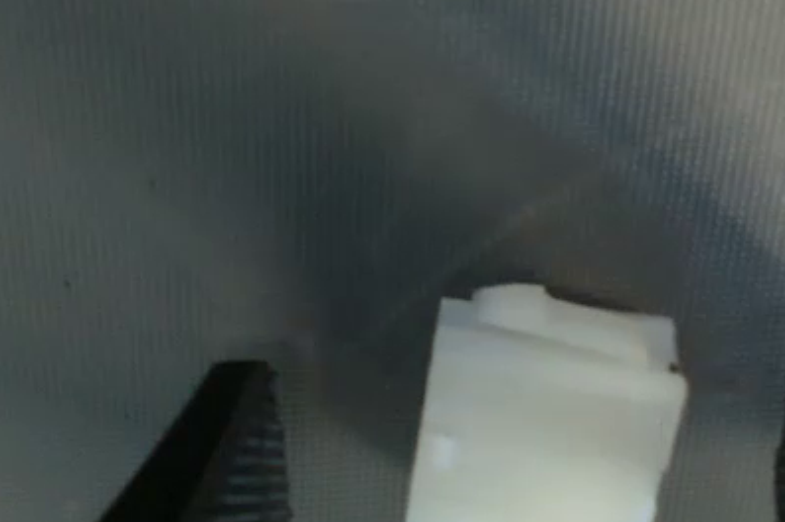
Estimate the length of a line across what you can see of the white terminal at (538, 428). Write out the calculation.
Physical size ≈ 2.4 cm
Edges: (424, 409), (670, 450)
Size in the image = √((670 - 424)² + (450 - 409)²) = 249 px
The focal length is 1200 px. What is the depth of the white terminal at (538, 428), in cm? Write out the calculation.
Depth = focal length · physical size / size in the image = 1200 · 2.4 / 249 = 11.6 cm
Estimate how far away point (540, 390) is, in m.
0.115
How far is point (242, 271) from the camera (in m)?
0.125
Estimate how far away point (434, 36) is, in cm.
11.4
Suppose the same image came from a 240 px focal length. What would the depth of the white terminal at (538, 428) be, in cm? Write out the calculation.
Depth = focal length · physical size / size in the image = 240 · 2.4 / 249 = 2.3 cm
